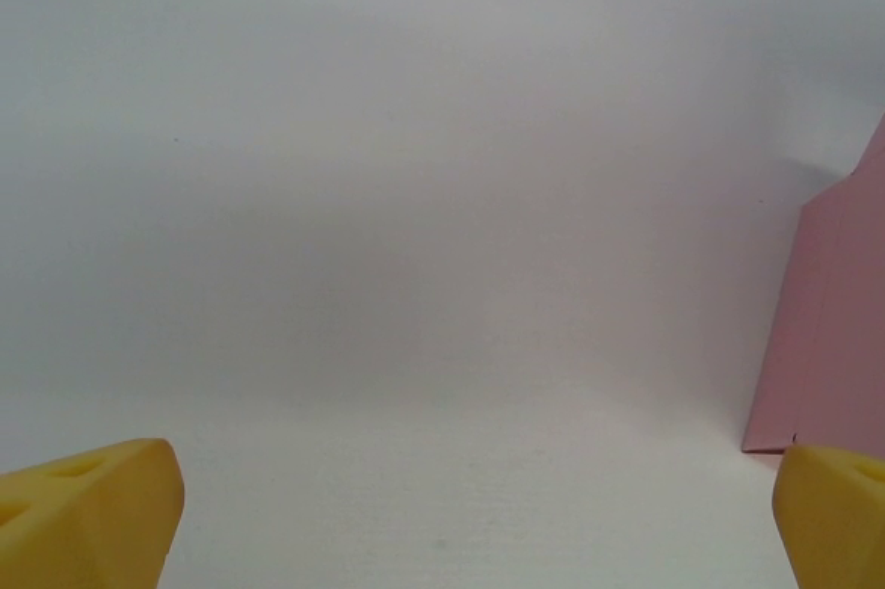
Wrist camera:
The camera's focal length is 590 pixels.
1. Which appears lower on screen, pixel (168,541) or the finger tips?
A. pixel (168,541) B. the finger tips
A
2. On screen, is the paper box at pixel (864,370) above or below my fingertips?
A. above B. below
A
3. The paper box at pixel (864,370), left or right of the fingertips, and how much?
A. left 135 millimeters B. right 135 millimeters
B
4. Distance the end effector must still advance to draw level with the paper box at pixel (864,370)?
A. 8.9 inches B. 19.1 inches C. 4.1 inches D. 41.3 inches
C
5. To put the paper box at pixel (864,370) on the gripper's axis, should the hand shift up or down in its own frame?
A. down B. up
A
